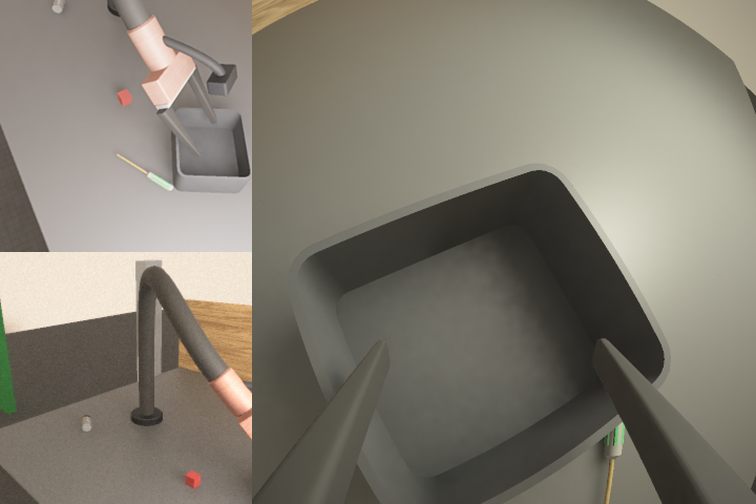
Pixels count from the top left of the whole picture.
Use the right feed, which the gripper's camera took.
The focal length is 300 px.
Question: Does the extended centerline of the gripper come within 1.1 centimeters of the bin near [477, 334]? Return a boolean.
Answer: False

